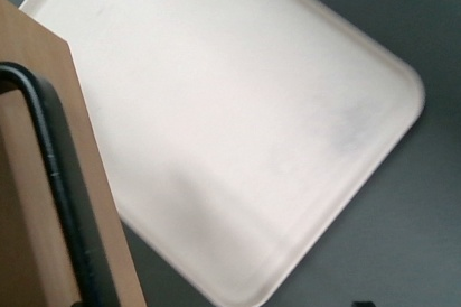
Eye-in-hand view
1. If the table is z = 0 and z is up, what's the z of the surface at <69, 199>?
~0.276 m
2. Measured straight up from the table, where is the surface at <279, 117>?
~0.000 m
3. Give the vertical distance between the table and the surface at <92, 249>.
~0.274 m
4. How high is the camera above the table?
~0.403 m
